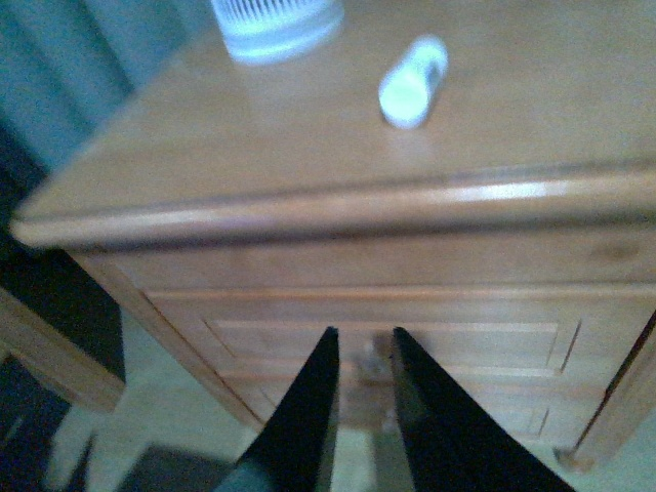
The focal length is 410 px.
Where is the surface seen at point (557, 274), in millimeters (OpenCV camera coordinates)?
(129, 13, 228)

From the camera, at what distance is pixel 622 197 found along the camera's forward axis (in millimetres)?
167

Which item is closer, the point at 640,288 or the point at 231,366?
the point at 640,288

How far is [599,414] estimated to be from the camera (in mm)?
350

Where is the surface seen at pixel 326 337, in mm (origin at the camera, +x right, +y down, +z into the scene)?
(0, 19, 91)

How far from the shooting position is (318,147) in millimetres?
235

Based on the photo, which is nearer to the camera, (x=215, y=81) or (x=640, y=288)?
(x=640, y=288)

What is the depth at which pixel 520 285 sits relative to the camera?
0.792ft

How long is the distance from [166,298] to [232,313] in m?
0.055

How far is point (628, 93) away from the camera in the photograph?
20.0cm

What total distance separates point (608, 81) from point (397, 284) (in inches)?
6.25

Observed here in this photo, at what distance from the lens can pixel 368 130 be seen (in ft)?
0.769

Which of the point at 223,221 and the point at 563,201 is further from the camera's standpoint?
the point at 223,221

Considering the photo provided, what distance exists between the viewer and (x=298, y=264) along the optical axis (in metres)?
0.262

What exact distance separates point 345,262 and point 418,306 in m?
0.063

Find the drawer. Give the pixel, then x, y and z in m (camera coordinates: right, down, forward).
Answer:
[482, 343], at (0.112, 0.068, 0.297)

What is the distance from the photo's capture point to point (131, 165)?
28.0 centimetres

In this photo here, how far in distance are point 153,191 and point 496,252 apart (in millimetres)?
204
